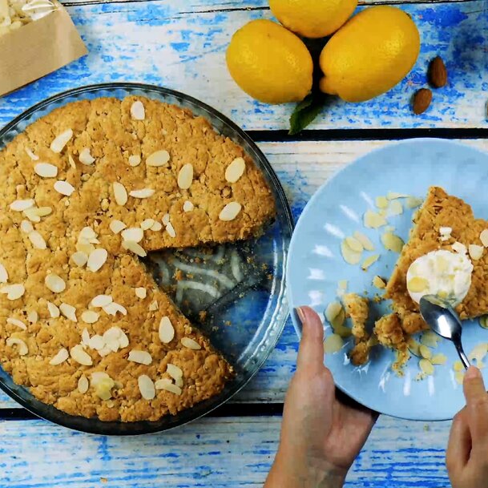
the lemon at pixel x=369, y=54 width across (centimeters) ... 5.9
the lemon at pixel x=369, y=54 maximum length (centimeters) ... 8.5
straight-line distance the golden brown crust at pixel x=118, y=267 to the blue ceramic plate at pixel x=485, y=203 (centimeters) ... 28.5
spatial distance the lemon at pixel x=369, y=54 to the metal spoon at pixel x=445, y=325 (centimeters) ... 20.6
